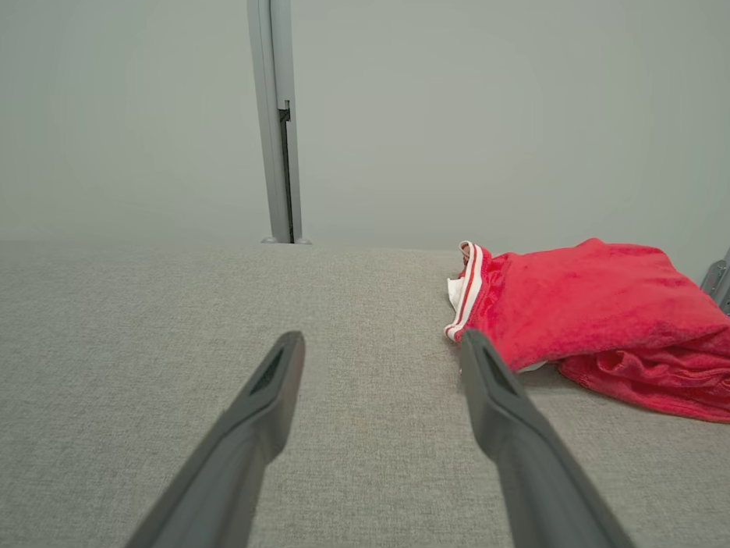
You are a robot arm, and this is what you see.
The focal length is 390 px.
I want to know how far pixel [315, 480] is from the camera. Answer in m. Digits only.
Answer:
0.193
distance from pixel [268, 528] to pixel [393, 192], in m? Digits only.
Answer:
0.697
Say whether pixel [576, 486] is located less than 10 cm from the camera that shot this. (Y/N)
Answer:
Y
